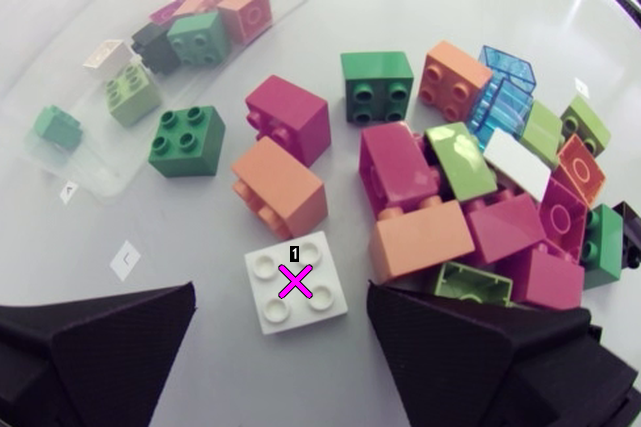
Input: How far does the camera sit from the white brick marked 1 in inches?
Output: 4.1 inches
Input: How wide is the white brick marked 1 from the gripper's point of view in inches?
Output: 1.2 inches
